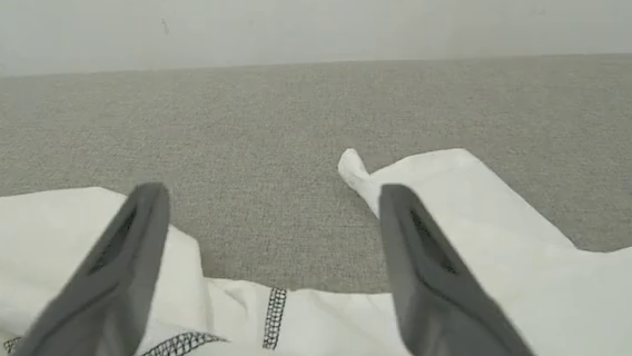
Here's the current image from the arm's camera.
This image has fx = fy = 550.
Point 312,88 has a depth from the camera of 45 cm.
In this photo, of point 325,27 and point 455,68, the more distant one is point 325,27.
Point 582,66 appears at a camera distance of 49 cm.
